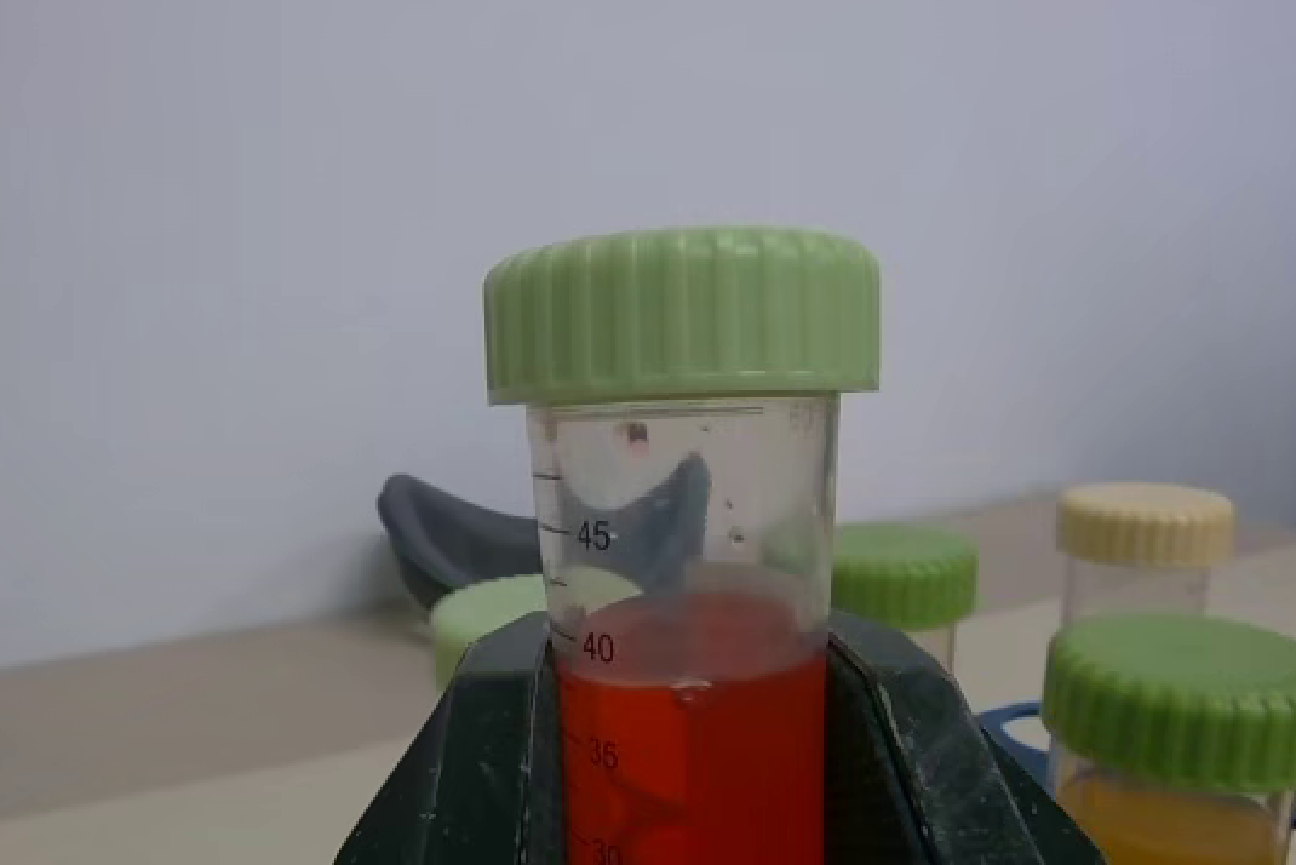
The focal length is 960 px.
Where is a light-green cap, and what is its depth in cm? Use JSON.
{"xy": [684, 311], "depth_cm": 6.7}
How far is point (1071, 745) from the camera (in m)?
0.140
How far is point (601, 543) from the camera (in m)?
0.076
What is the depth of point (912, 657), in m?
0.079
